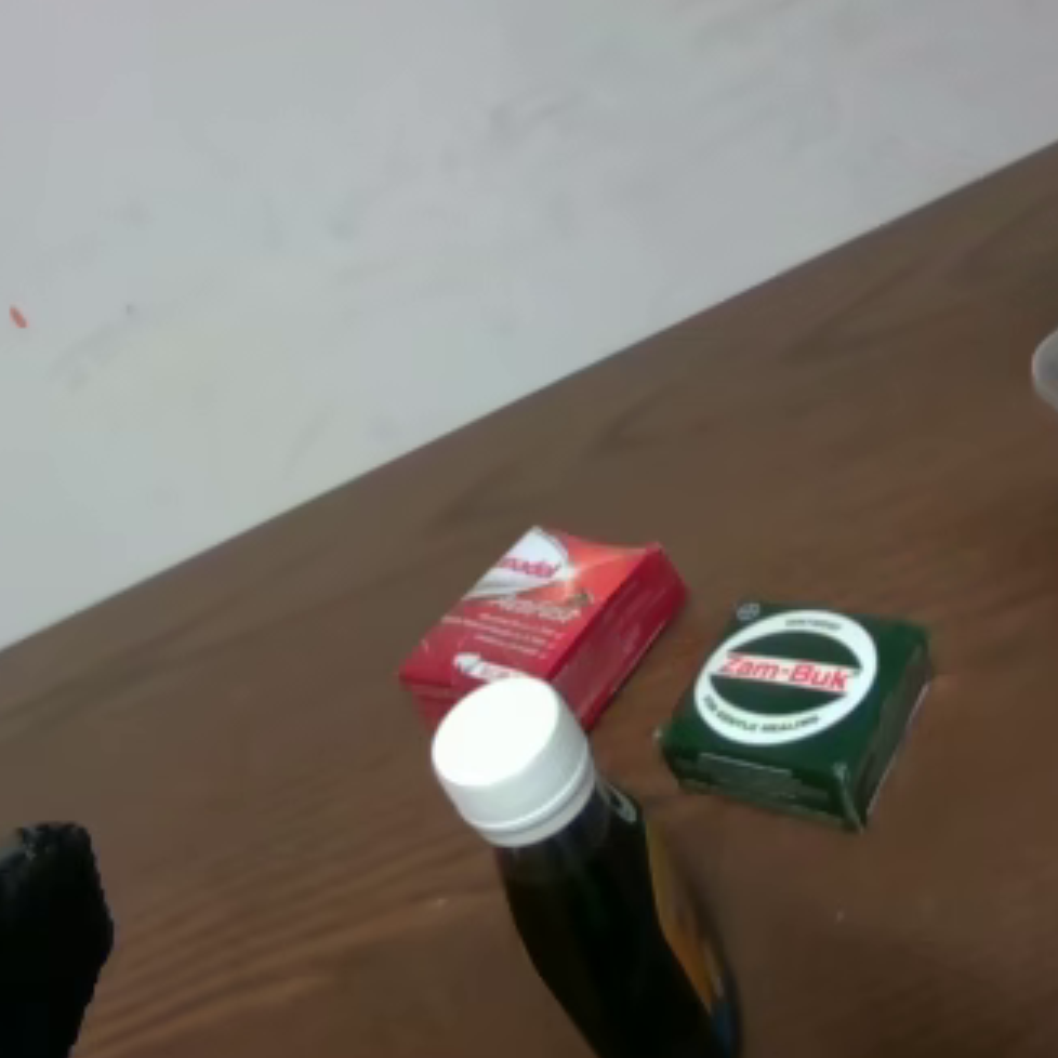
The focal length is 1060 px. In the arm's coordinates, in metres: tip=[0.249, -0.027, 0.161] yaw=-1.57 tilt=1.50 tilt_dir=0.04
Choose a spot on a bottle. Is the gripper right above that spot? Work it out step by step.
Bottle: at (621, 949)
Going straight down, the gripper lands: below the image
Offset right in the image ≈ -0.034 m
Offset up in the image ≈ 0.078 m
Image right, in the arm's axes = (cos(yaw), sin(yaw)) = (cos(-1.57), sin(-1.57)) = (0.001, -1.000)
Image up, in the arm's axes = (-sin(yaw), cos(yaw)) = (1.000, 0.001)
Move = offset right * image right + offset up * image up = -0.034 * (0.001, -1.000) + 0.078 * (1.000, 0.001) = (0.078, 0.034) m
New position = tip + move = (0.249, -0.027) + (0.078, 0.034) = (0.327, 0.007) m
Distance to move = sqrt(0.078^2 + 0.034^2) = 0.085 m
Lined up (within 0.02 m)? 0.085 >= 0.02, so no
